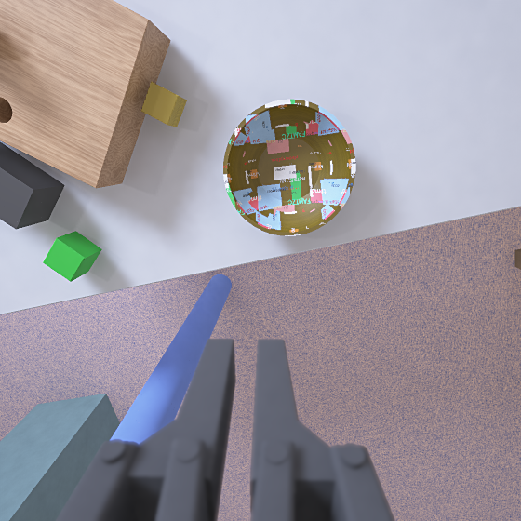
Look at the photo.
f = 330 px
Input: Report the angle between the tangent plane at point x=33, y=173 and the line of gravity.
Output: around 0°
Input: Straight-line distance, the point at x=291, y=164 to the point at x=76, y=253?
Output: around 11 inches
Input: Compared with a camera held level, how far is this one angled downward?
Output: around 71°
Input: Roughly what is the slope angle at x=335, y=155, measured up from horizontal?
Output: around 49°
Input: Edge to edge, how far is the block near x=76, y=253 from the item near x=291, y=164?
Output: around 8 inches
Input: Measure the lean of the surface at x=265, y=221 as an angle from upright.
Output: around 30°
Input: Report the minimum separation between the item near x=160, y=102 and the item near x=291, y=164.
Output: around 3 inches
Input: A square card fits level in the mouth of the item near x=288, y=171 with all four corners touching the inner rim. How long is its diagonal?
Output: around 5 inches
